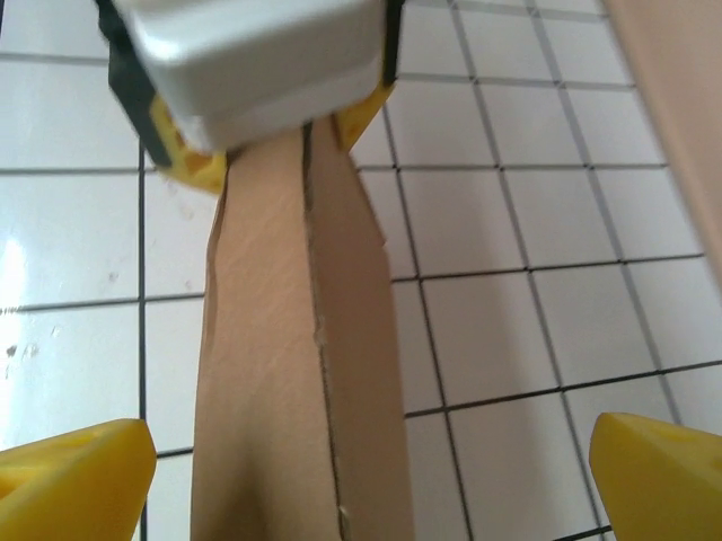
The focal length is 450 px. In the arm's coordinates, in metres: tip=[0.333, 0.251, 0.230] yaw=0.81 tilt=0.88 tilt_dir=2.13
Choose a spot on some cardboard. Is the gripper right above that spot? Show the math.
Cardboard: at (289, 203)
Spot straight below the gripper: (274, 450)
Error right in the image ≈ -0.016 m (measured parallel to the ground, though from here the point appears right of the landing spot)
Error up in the image ≈ 0.077 m
Image right, in the arm's axes = (cos(yaw), sin(yaw)) = (cos(0.81), sin(0.81)) = (0.689, 0.724)
Image up, in the arm's axes = (-sin(yaw), cos(yaw)) = (-0.724, 0.689)
Move = error right * image right + error up * image up = -0.016 * (0.689, 0.724) + 0.077 * (-0.724, 0.689) = (-0.067, 0.041) m
Goal = tip + move = (0.333, 0.251) + (-0.067, 0.041) = (0.266, 0.292) m
Distance to move = sqrt((-0.067)^2 + 0.041^2) = 0.079 m
Lined up (within 0.02 m)? 0.079 >= 0.02, so no
